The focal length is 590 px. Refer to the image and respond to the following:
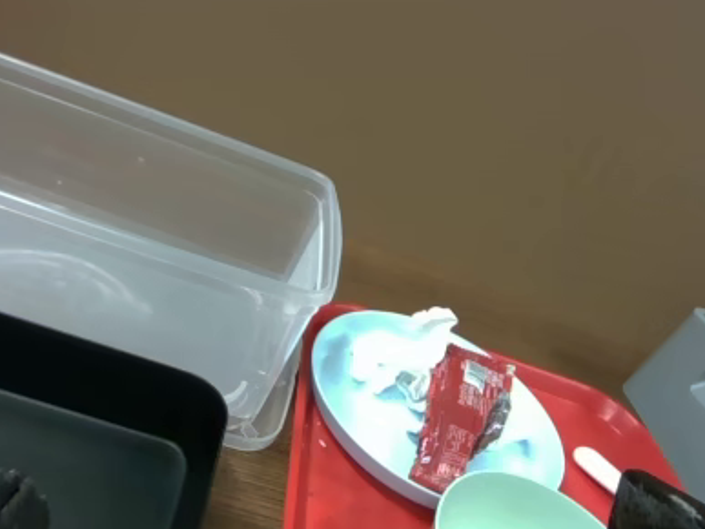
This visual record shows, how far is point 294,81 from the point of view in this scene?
1.840ft

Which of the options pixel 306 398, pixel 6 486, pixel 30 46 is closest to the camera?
pixel 6 486

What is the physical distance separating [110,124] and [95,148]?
0.02 m

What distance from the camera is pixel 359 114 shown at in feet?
1.89

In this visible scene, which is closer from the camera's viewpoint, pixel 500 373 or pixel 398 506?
pixel 398 506

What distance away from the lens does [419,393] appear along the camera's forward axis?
0.40 metres

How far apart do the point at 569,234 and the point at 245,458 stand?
45.2 cm

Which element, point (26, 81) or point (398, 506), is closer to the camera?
point (398, 506)

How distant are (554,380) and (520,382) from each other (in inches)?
2.53

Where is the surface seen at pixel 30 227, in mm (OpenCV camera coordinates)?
(-145, -17, 260)

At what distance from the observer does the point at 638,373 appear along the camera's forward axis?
1.875ft

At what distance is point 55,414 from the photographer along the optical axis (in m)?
0.29

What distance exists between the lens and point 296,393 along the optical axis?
36.8cm

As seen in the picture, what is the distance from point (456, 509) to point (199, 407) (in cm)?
14.1

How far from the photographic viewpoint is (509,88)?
568mm

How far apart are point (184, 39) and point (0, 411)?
0.38 m

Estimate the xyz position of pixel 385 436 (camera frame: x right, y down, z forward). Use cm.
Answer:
(2.1, 10.9, 37.1)

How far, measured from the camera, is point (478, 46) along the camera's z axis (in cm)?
55.0

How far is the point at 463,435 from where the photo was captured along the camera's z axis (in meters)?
0.36

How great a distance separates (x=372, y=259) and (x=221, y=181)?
0.22m

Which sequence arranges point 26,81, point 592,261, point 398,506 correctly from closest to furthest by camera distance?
point 398,506 < point 26,81 < point 592,261

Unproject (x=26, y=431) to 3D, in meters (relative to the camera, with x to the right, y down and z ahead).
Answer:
(-0.156, 0.080, 0.273)
